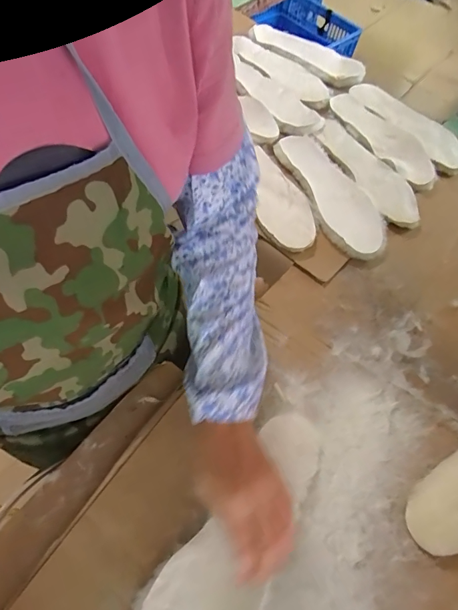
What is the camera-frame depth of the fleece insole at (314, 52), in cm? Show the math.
Edge pixels: (250, 30), (362, 80)
True size parallel to the image plane ≈ 27.7 cm
Size in pixels = √((362 - 250)² + (80 - 30)²) = 123 px
Focal length ≈ 390 px
Distance = focal length · true size / size in pixels = 390 · 27.7 / 123 = 87.8 cm
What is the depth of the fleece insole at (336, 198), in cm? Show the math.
Edge pixels: (289, 136), (374, 258)
True size parallel to the image plane ≈ 26.0 cm
Size in pixels = √((374 - 289)² + (258 - 136)²) = 149 px
Distance = focal length · true size / size in pixels = 390 · 26.0 / 149 = 68.1 cm
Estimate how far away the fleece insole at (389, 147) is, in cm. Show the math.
Edge pixels: (335, 95), (435, 181)
True size parallel to the image plane ≈ 26.2 cm
Size in pixels = √((435 - 335)² + (181 - 95)²) = 132 px
Distance = focal length · true size / size in pixels = 390 · 26.2 / 132 = 77.4 cm
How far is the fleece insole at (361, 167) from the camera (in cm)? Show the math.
Edge pixels: (325, 120), (418, 224)
True size parallel to the image plane ≈ 26.0 cm
Size in pixels = √((418 - 325)² + (224 - 120)²) = 140 px
Distance = focal length · true size / size in pixels = 390 · 26.0 / 140 = 72.4 cm
